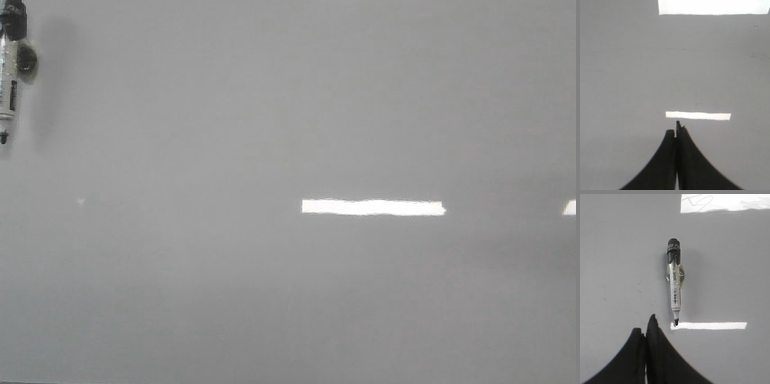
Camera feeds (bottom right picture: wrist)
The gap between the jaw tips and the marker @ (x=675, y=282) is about 23.6 centimeters.
